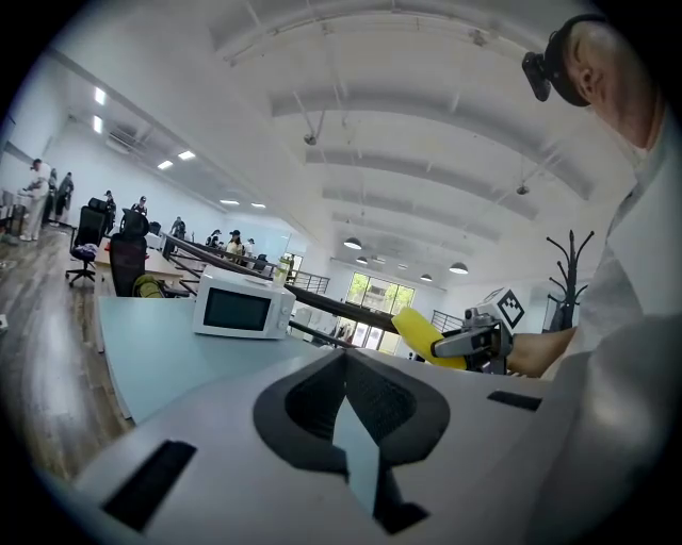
[request] camera to the spot at (421,332) distance pls
Report lengths in metres. Just the number.
[reply] 0.22
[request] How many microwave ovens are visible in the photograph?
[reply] One
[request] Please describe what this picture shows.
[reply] A fisheye view of a large white room shows a black-fingered gripper in the foreground, a white microwave on a light blue table, a person at the right with a head-mounted device using a second gripper to hold a yellow object, and other people and office chairs in the background.
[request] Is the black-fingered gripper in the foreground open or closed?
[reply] Closed, with its fingertips meeting
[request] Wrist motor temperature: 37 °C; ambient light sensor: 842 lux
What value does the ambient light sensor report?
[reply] 842 lux
[request] Is pixel (390,137) less than 4m from the camera? Reply YES or NO.
[reply] YES.
[request] Hey, which is nearer the camera, pixel (246,281) or pixel (310,259)?
[reply] pixel (246,281)
[request] Give me the depth of pixel (421,254). Report lengths in metres. Just the number.
[reply] 6.13
